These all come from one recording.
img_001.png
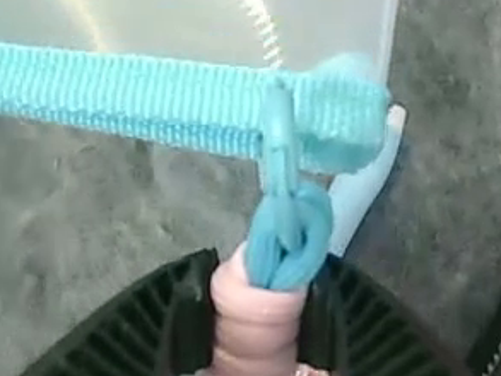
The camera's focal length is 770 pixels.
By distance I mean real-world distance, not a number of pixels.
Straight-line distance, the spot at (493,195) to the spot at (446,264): two centimetres.
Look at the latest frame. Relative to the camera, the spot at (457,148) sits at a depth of nineteen centimetres.
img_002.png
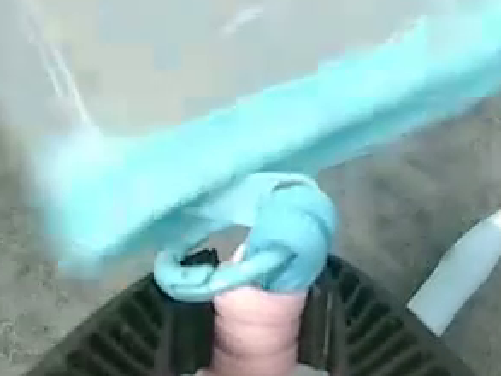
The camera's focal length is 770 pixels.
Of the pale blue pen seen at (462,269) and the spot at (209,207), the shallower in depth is the spot at (209,207).
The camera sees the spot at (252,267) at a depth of twelve centimetres.
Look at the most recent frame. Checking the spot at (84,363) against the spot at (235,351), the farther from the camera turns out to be the spot at (235,351).
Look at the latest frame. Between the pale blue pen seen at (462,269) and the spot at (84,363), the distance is eleven centimetres.
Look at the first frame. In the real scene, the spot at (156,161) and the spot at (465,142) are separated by eight centimetres, point to point.
